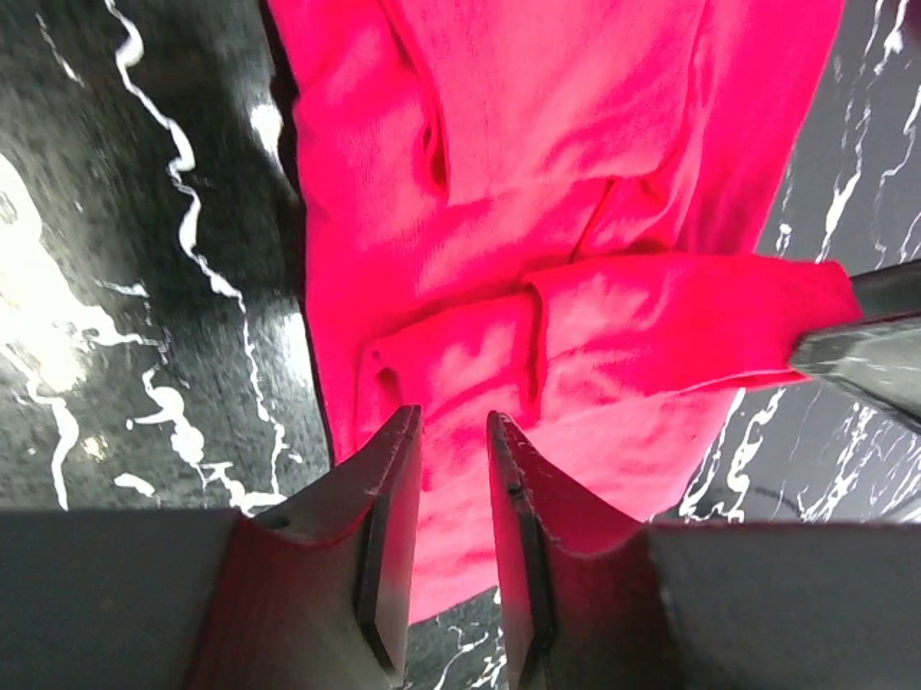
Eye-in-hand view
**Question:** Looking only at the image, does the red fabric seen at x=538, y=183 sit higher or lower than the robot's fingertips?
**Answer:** higher

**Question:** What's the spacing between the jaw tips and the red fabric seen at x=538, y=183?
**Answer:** approx 0.075 metres

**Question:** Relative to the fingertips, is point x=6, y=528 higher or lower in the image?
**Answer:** lower

